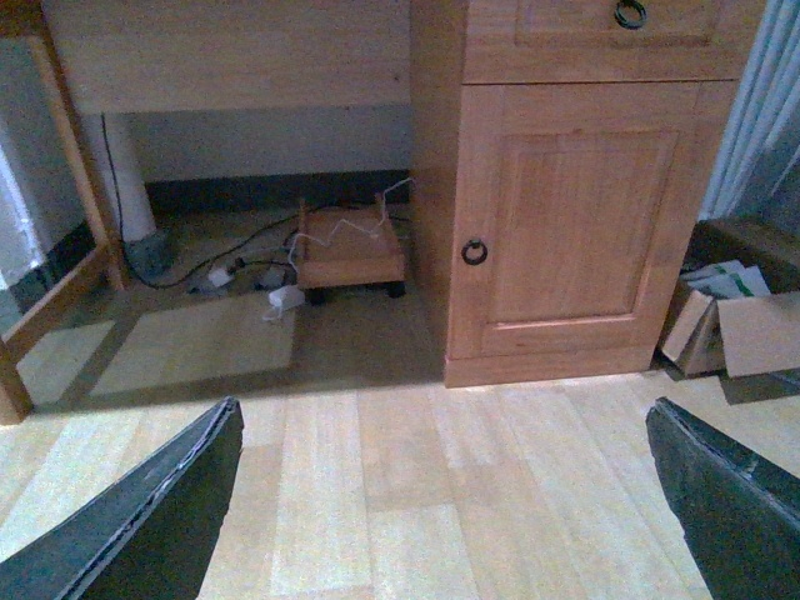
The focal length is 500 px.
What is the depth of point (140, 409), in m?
0.900
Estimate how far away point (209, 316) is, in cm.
116.7
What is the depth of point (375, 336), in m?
1.082
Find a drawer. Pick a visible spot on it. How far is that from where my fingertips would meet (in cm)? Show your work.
Where the fingertips would meet: at (439, 417), depth ≈ 10.0 cm
Drawer: at (520, 40), depth ≈ 66.1 cm
Ahead = object depth - fingertip depth = 66.1 - 10.0 = 56.1 cm
Right of the fingertips ≈ 15.3 cm
Down from the fingertips ≈ -37.8 cm
Total distance = √(ahead² + right² + down²) = √(56.1² + 15.3² + (-37.8)²) = 69.4 cm
